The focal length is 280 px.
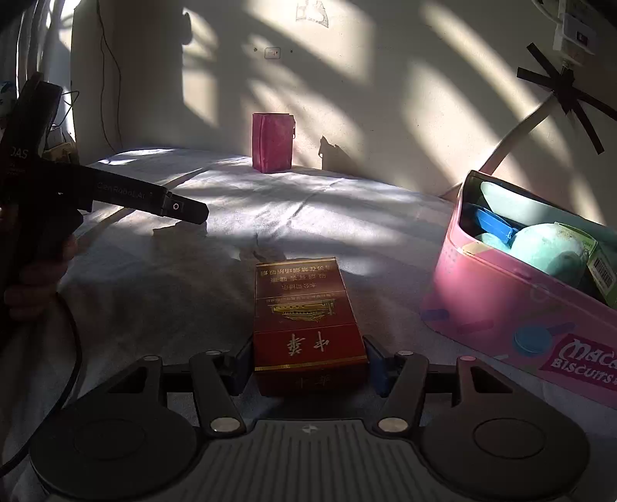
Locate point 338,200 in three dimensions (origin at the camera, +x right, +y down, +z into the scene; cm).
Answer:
(3.5, -9.1, 35.9)

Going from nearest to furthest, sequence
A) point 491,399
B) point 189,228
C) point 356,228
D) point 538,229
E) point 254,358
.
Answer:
point 491,399 < point 254,358 < point 538,229 < point 189,228 < point 356,228

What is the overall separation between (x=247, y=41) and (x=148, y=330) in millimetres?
533

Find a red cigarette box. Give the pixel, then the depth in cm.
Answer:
[308,320], 13.2 cm

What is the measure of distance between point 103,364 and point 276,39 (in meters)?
0.54

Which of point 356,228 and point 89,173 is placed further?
point 356,228

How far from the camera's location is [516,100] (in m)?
0.29

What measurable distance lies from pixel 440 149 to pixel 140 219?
0.44 m

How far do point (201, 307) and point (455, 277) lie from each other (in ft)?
0.54

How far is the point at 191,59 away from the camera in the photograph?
459mm

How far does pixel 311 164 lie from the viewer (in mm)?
507

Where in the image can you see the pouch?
(272,142)

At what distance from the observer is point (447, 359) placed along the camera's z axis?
16.1 cm

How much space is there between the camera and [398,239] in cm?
28.6

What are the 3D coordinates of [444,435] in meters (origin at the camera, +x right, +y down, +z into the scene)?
(0.029, 0.035, 0.050)

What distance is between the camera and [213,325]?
0.17 meters

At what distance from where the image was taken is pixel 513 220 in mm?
280

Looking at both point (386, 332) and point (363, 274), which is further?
point (363, 274)

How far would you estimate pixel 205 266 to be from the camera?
22.4 centimetres
